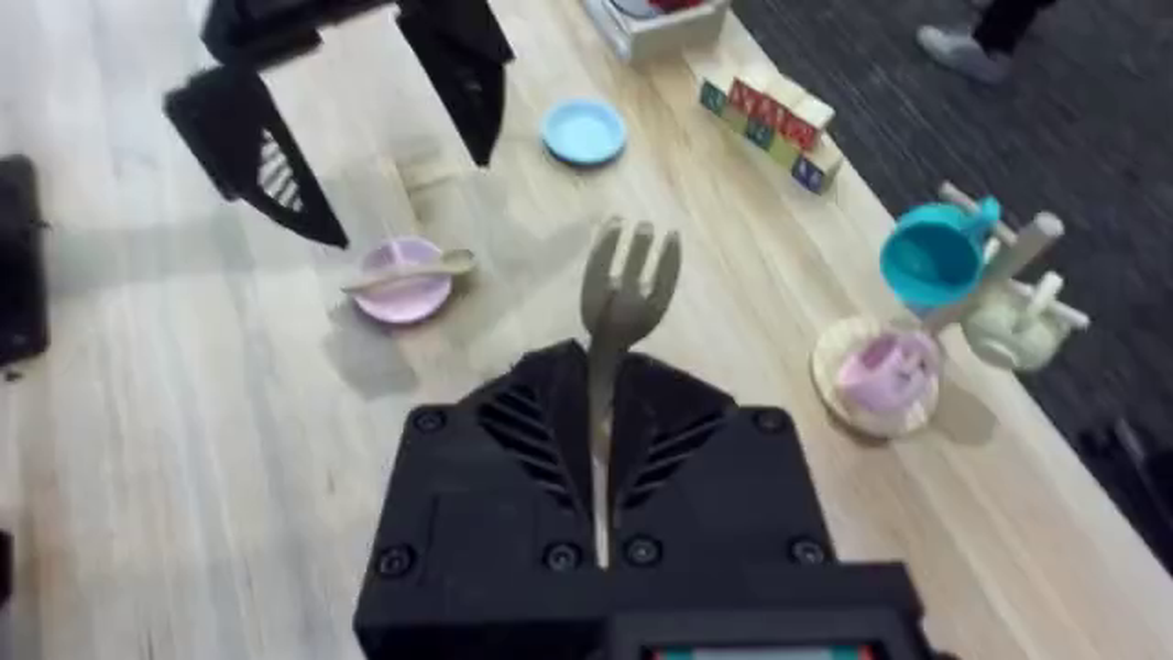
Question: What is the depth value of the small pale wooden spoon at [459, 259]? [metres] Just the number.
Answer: 0.551

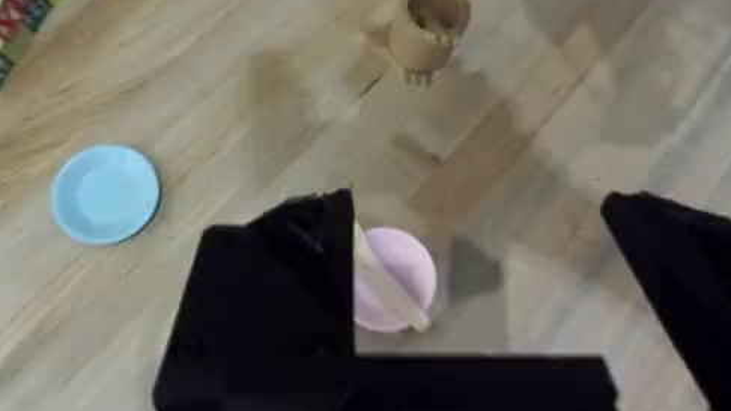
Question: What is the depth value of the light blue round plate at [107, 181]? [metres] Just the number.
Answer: 0.427

